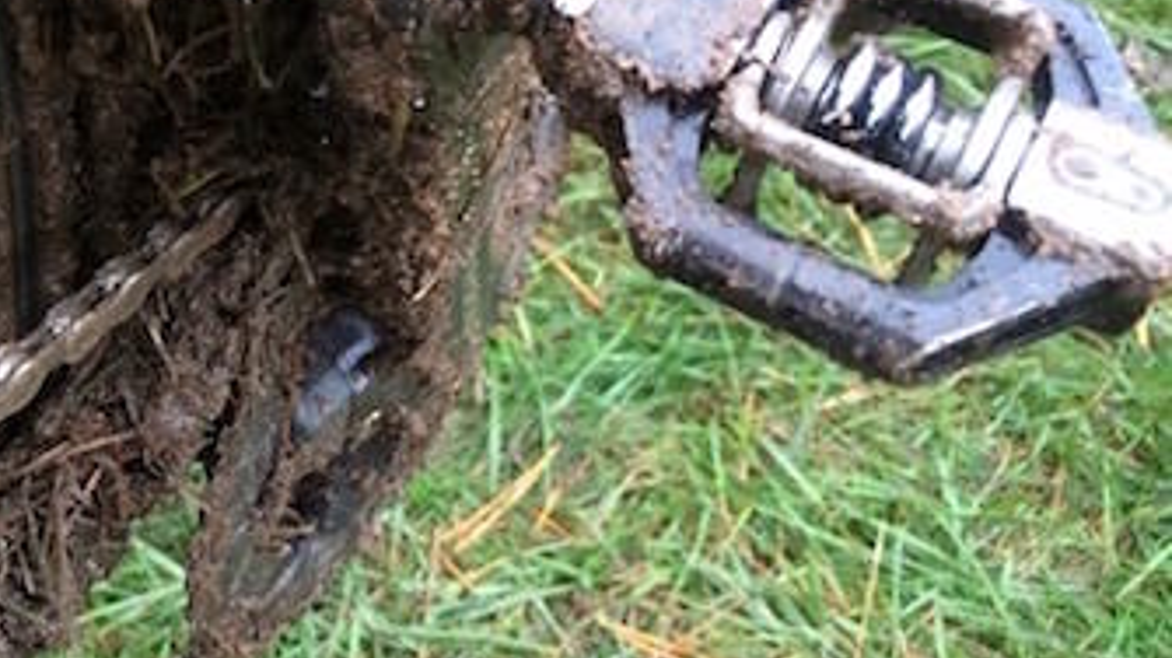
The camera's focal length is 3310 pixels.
Can you tell how far the bicycle pedal near (869, 138) is from the camera? (Unit: cm)

I'd estimate 43 centimetres.

How far is the surface at (579, 22) from the pedal spring near (883, 106)? (Unit: cm)

approx 4 centimetres

Compute the depth of the surface at (676, 57) in camera coordinates. (Unit: cm)

It's about 44 centimetres away.

Compute the depth of the surface at (579, 22) in camera coordinates. (Unit: cm)

The surface at (579, 22) sits about 45 centimetres away.

Judge whether the surface at (736, 271) lies more than 70 centimetres away from the camera. Answer yes or no.

No

dist the surface at (736, 271) to the bicycle pedal near (869, 138)? (Unit: cm)

About 3 centimetres.

What depth does the camera see the pedal spring near (883, 106) at? (Unit: cm)

43 centimetres from the camera.

